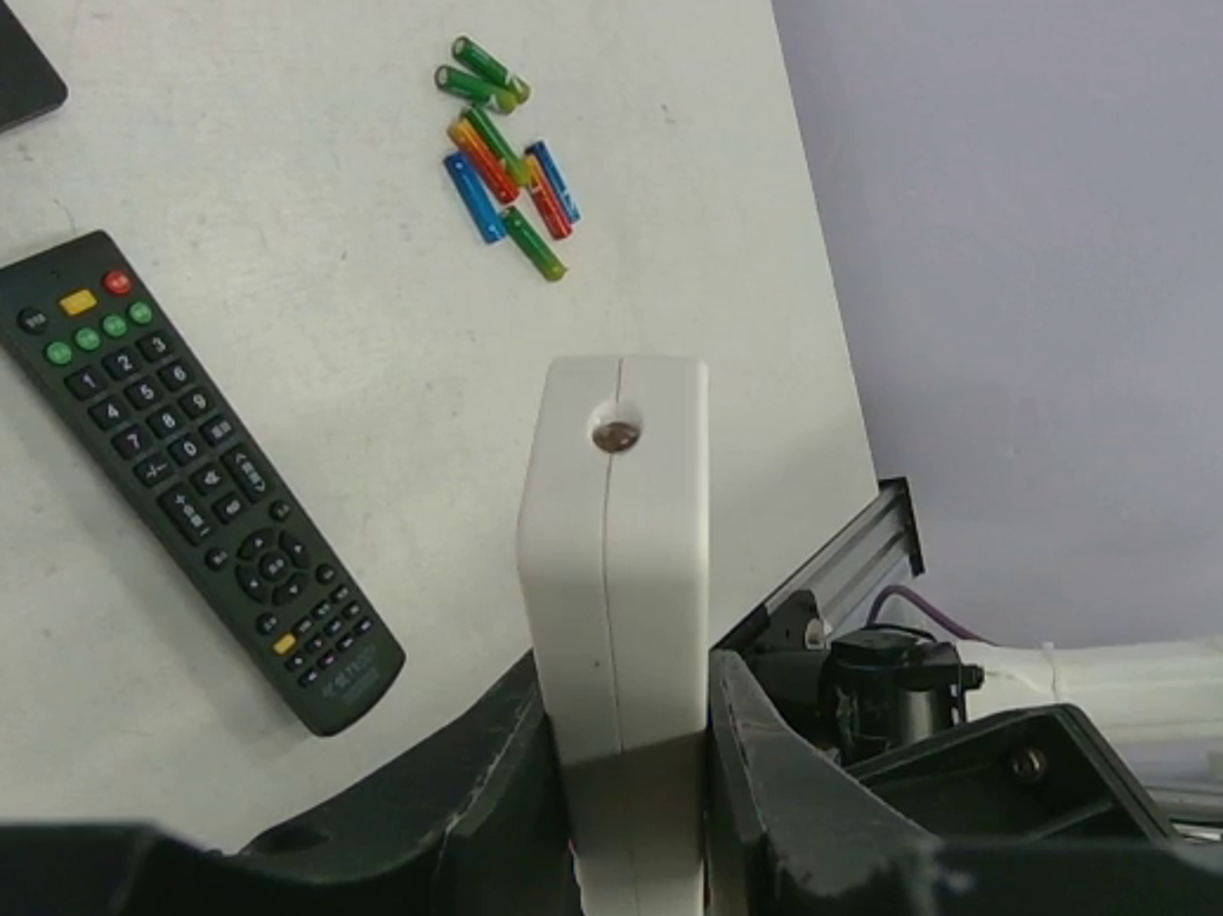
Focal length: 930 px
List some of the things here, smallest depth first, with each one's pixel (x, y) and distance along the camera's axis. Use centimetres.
- green battery: [454, 81]; 42.5 cm
- green battery: [468, 53]; 43.2 cm
- blue battery: [473, 192]; 43.2 cm
- green battery: [518, 168]; 45.3 cm
- green battery: [537, 251]; 46.5 cm

